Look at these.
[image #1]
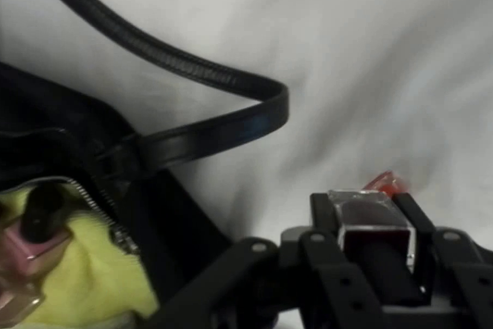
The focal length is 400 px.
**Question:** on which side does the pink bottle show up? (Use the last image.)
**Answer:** left

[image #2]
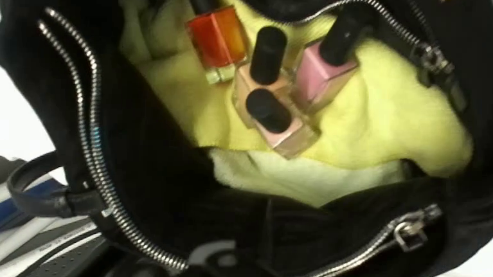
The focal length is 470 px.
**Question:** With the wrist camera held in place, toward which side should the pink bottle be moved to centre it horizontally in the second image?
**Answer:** left

